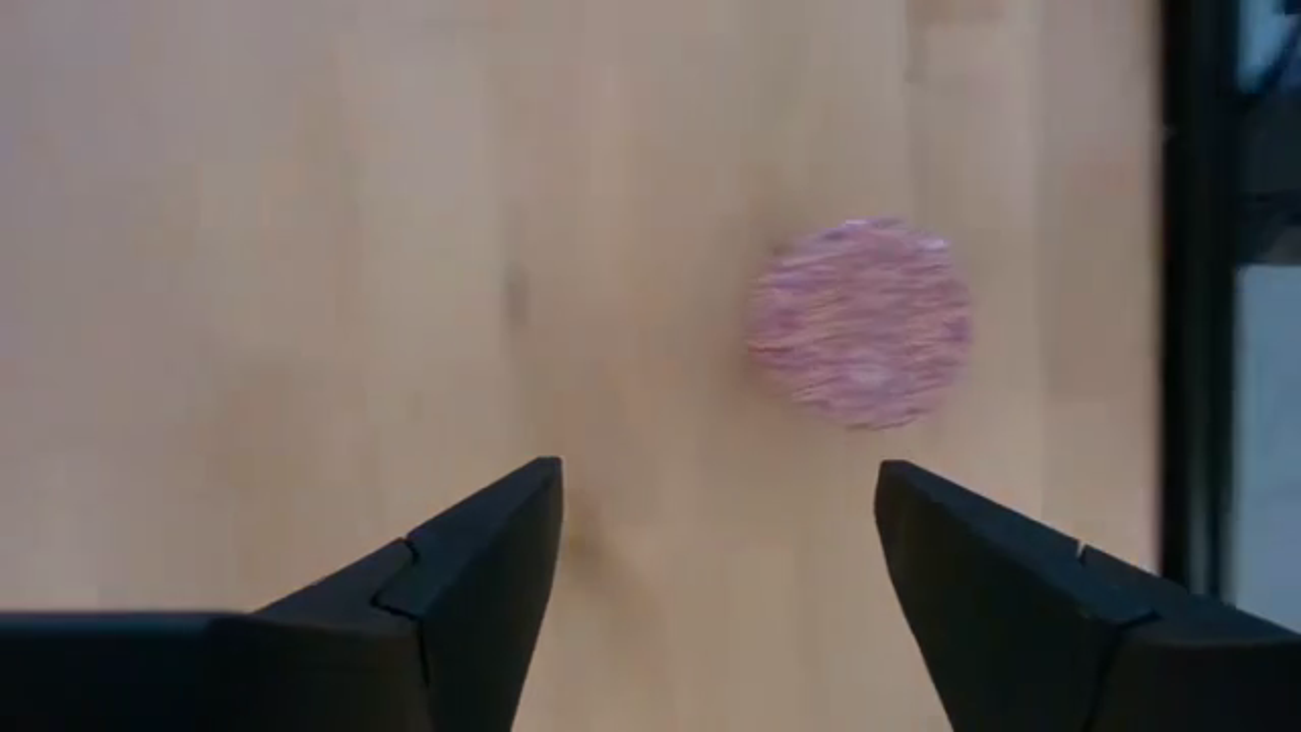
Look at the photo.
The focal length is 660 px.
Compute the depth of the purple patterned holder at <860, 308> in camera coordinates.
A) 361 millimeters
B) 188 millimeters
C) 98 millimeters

B) 188 millimeters

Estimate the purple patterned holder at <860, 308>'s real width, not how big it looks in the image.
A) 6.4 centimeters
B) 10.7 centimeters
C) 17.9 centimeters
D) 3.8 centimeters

A) 6.4 centimeters

